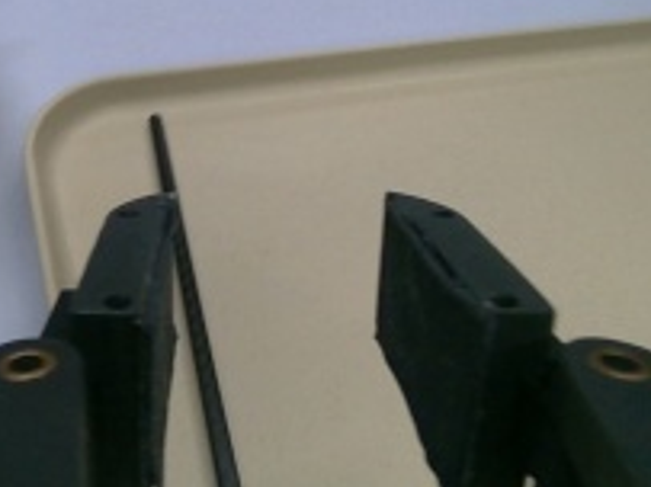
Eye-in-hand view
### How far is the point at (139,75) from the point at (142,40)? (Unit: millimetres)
About 41 millimetres

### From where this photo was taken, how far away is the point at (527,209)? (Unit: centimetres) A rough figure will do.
About 24 centimetres

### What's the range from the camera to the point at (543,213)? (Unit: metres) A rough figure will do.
About 0.24 metres

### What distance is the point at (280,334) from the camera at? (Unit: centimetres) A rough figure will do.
About 19 centimetres

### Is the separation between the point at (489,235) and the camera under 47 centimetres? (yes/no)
Yes

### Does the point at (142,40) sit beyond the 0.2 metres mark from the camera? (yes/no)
Yes

